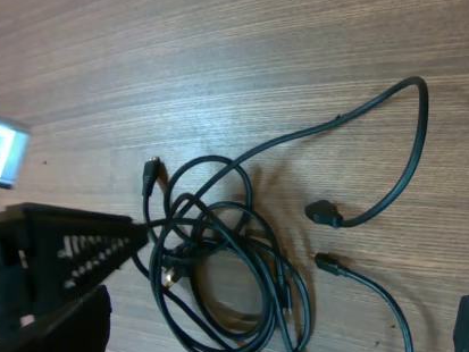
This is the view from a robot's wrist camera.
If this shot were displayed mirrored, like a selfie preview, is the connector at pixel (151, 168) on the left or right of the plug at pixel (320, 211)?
right
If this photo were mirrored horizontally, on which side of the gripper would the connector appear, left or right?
right
